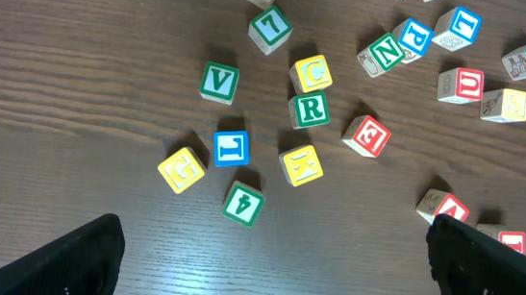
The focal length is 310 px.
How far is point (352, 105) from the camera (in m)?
0.326
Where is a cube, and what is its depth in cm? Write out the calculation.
Position in the image: (181, 168)
Endpoints: (167, 181), (198, 157)
Size in pixels = √((198 - 167)² + (181 - 157)²) = 39 px
Physical size ≈ 3.3 cm
Distance from the camera = focal length · physical size / size in pixels = 310 · 3.3 / 39 = 26.2 cm
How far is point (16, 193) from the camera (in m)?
0.279
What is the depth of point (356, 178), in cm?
32.1
